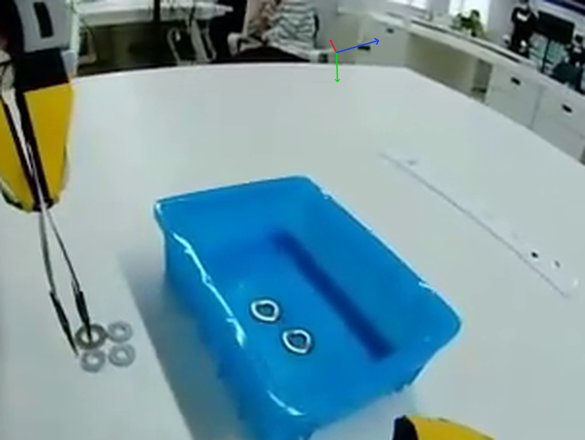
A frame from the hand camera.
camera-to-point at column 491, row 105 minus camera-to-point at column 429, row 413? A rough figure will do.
around 212 cm

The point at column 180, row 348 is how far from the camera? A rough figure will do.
around 22 cm

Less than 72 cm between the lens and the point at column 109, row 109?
yes

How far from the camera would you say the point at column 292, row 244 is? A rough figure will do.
around 32 cm

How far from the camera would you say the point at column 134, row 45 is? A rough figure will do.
around 248 cm

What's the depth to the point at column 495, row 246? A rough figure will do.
around 39 cm

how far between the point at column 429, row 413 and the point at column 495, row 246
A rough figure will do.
around 23 cm

